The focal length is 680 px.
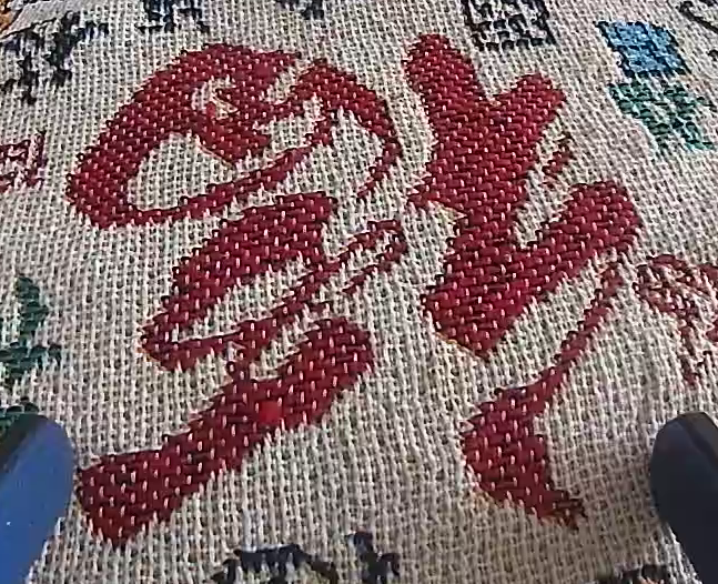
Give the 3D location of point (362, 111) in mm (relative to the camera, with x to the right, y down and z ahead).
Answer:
(1, -42, 156)

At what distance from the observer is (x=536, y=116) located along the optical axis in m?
0.156

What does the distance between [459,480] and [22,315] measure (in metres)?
0.091

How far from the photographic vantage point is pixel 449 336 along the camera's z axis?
12.7cm

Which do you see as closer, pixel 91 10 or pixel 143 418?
pixel 143 418

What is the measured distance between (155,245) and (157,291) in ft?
0.036

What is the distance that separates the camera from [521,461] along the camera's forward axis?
11.4 centimetres

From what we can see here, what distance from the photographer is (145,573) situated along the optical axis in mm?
104

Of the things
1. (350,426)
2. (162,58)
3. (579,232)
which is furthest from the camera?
(162,58)

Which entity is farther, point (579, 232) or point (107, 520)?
point (579, 232)

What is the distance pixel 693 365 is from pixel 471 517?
53 mm

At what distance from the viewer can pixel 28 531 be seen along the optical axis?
0.091m

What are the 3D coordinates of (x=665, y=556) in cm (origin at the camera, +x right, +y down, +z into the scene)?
(5.2, 4.7, 10.4)

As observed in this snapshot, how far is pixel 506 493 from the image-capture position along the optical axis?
0.111 metres

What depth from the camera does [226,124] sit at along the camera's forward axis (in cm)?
15.5

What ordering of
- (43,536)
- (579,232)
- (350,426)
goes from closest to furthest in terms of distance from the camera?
(43,536), (350,426), (579,232)

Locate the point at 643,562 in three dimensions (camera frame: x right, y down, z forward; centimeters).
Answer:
(4.8, 4.7, 10.3)

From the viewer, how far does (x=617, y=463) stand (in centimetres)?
11.3

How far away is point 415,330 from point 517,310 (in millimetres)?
20

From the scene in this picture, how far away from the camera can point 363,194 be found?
0.470ft

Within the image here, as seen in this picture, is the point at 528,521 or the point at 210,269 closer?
the point at 528,521

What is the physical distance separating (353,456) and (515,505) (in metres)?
0.029
